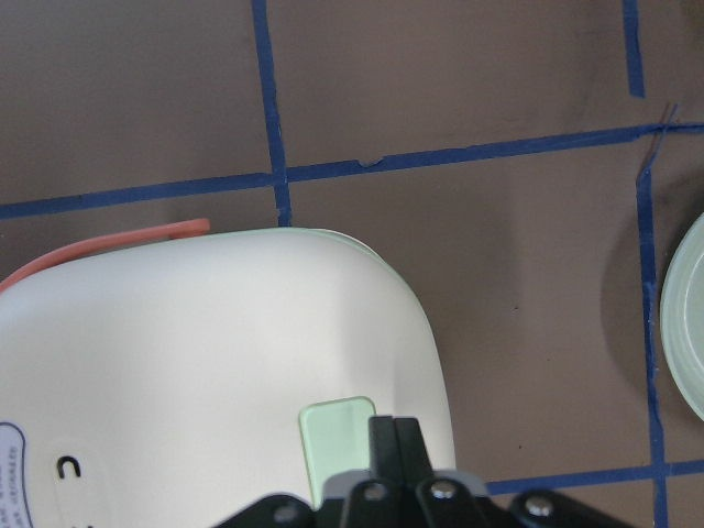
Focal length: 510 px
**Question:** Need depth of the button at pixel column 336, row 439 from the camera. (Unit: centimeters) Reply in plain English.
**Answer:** The camera is separated from the button at pixel column 336, row 439 by 17.4 centimeters.

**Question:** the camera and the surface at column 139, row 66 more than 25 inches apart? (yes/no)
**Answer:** No.

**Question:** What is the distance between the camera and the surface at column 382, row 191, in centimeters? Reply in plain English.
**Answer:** From the lens, the surface at column 382, row 191 is about 34.7 centimeters away.

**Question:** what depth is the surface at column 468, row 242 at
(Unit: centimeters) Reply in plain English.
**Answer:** From the lens, the surface at column 468, row 242 is about 34.9 centimeters away.

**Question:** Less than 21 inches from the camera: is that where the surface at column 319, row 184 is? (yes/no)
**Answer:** Yes.

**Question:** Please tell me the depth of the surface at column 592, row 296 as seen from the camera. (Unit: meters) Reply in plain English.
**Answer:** The surface at column 592, row 296 lies at roughly 0.352 meters from the camera.

